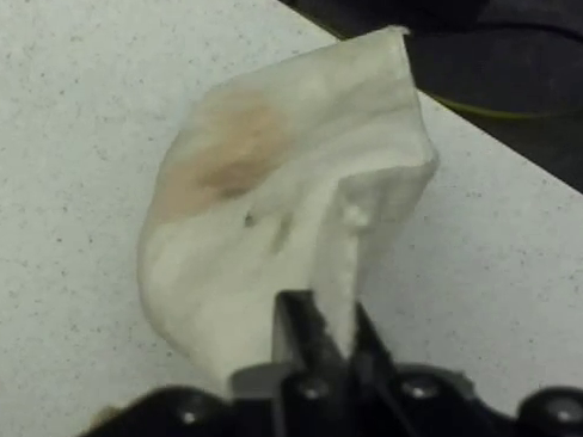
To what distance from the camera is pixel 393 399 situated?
0.13 m

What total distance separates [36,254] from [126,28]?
13.3 centimetres

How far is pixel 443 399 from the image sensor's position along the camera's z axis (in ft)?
0.42

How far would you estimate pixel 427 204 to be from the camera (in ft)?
1.60

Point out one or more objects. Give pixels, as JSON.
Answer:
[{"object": "towel", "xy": [207, 271]}]

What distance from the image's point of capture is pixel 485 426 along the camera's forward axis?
4.83 inches

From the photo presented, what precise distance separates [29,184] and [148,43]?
100mm

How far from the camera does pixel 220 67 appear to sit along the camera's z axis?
46.8 cm

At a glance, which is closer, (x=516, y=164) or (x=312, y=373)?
(x=312, y=373)

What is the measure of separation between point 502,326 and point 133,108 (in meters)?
0.23

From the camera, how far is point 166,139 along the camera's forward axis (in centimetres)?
46.9

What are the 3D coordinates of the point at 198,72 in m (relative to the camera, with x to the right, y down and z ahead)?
(-0.050, -0.078, 0.467)

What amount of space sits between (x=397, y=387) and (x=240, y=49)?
358mm

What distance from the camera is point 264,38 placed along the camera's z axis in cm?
46.9

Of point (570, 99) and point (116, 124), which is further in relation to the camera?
point (570, 99)

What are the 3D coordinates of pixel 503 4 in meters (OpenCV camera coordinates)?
(0.309, -0.320, 1.384)

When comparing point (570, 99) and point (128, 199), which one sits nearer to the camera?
point (128, 199)

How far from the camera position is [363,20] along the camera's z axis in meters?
1.34
